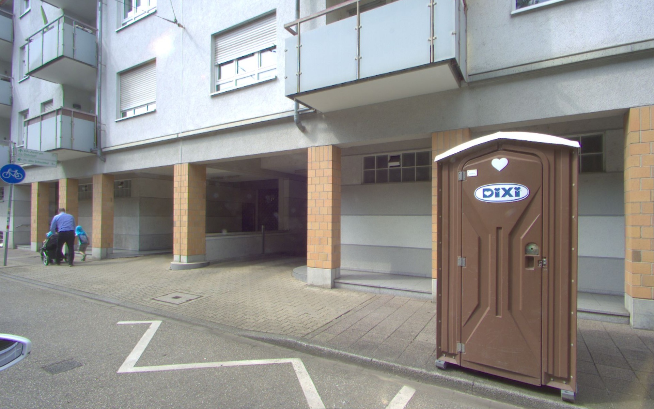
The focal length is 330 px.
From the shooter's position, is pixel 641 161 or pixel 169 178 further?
pixel 169 178

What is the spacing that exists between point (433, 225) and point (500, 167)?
4.19m

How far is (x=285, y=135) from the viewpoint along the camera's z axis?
7.37 metres

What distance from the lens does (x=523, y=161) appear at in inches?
113

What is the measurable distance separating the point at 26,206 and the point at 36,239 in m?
2.63

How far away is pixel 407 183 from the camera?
289 inches

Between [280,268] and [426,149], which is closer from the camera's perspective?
[426,149]

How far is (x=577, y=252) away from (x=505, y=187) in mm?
753

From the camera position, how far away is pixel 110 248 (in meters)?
11.5

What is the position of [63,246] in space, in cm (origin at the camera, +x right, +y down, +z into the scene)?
(-805, 104, 1020)

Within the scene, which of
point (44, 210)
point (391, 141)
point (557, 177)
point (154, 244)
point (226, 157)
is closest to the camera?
point (557, 177)

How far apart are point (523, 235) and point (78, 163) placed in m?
14.5

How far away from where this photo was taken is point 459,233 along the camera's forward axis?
3.19 meters

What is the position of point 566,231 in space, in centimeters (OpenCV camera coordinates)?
(196, 17, 274)

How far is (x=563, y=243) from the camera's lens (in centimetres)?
277

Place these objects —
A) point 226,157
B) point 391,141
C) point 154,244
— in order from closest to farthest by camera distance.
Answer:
1. point 391,141
2. point 226,157
3. point 154,244

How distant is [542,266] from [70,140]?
1310 centimetres

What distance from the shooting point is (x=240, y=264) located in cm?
945

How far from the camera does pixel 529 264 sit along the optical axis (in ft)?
9.39

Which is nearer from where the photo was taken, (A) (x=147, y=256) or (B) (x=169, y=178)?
(A) (x=147, y=256)

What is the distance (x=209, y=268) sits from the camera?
350 inches

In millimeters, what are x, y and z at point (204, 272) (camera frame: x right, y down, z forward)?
(-3103, 1509, 8450)

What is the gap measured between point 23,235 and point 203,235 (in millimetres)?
12299
